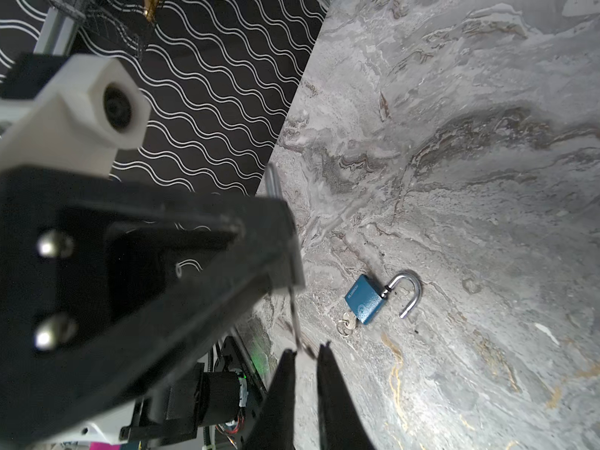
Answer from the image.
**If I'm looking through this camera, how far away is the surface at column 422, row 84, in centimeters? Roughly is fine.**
30

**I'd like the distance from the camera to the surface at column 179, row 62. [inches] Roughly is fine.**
20

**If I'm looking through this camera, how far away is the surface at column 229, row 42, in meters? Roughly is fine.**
0.54

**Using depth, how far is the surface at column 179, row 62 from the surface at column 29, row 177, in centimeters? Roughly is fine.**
55

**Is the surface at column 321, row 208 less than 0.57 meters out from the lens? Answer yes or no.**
yes

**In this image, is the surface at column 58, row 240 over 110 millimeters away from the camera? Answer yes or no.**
no

